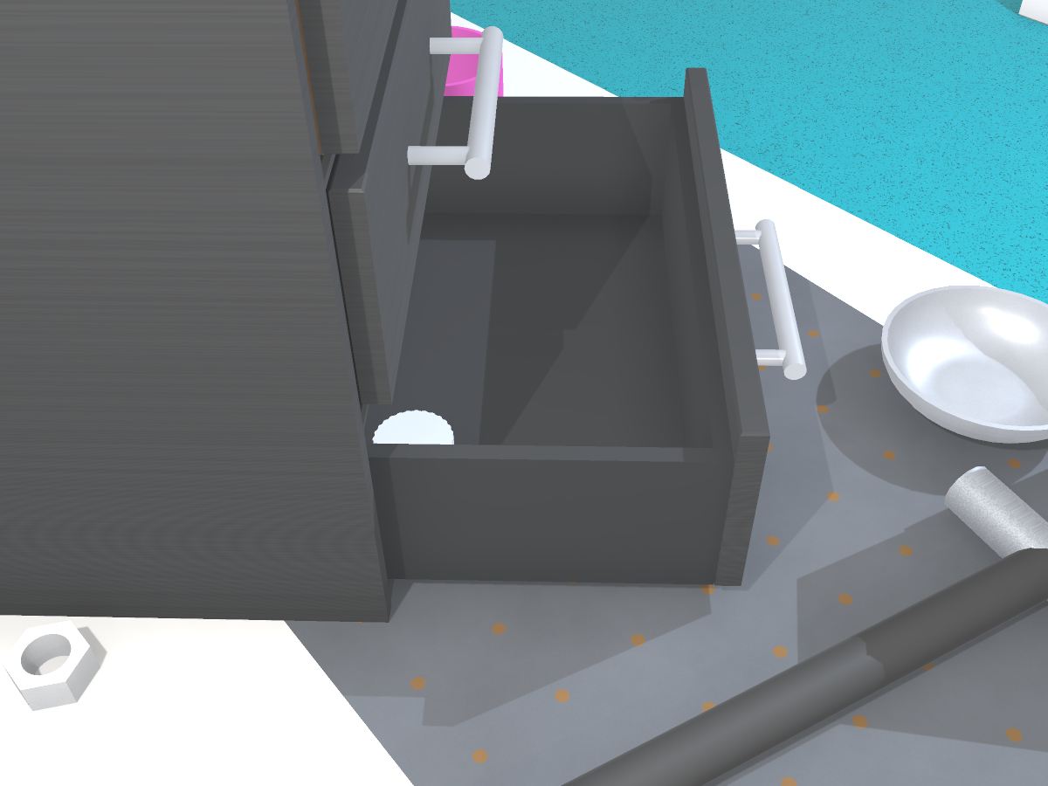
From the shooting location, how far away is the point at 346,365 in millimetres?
410

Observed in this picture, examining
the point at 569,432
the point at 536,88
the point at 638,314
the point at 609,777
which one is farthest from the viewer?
the point at 536,88

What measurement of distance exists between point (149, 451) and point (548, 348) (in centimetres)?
25.5

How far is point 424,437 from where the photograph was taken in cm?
54.4

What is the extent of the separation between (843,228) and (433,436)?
1.125ft

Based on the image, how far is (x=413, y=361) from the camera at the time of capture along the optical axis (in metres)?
0.631

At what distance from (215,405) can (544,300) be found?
280mm

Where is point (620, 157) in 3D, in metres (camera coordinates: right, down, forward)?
(0.060, -0.146, 0.701)

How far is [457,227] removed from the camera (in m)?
0.723

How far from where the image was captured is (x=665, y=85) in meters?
2.274

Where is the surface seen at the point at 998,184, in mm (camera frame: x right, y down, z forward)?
(840, -368, 2000)

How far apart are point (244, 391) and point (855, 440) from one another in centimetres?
33.3

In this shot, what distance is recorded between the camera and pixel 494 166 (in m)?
0.709

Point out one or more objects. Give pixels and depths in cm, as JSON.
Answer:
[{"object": "bowl", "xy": [972, 361], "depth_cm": 63.8}]

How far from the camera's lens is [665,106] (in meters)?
0.676

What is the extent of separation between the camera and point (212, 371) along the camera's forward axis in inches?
16.32

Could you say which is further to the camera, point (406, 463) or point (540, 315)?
point (540, 315)
